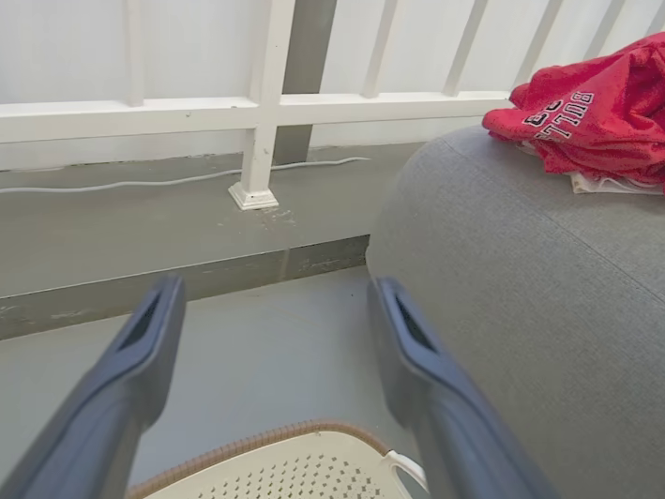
**Question:** Taking the spot at pixel column 560, row 474 as the reference, how far behind it is the spot at pixel column 491, row 81 in depth in centimetres? Answer in a sentence.
**Answer:** Along the optical axis, the spot at pixel column 491, row 81 is offset behind the spot at pixel column 560, row 474 by 72.5 centimeters.

**Question:** How much distance separates the camera from the spot at pixel column 118, row 46 in centimetres? Answer in a sentence.
**Answer:** The spot at pixel column 118, row 46 is at a depth of 76.6 centimeters.

**Question:** Judging from the image, how far is the spot at pixel column 432, row 66 from the spot at pixel column 560, row 474 in centimetres? Answer in a sentence.
**Answer:** The actual distance between the spot at pixel column 432, row 66 and the spot at pixel column 560, row 474 is close to 94.2 centimeters.

**Question:** What's the camera's distance to the spot at pixel column 505, row 67 in centimetres? Answer in a sentence.
**Answer:** The spot at pixel column 505, row 67 lies at roughly 117.0 centimeters from the camera.

**Question:** Give me the depth of the spot at pixel column 557, row 186. Measure in centimetres. Answer in a sentence.
**Answer:** Measured from the camera, the spot at pixel column 557, row 186 is 49.2 centimeters away.

**Question:** Distance of the spot at pixel column 333, row 88 from the lens in centimetres? Answer in a sentence.
**Answer:** The range from the camera to the spot at pixel column 333, row 88 is 103.2 centimeters.

**Question:** Is the separation between the spot at pixel column 432, row 66 and the camera under 47 centimeters? Return a boolean.
**Answer:** False

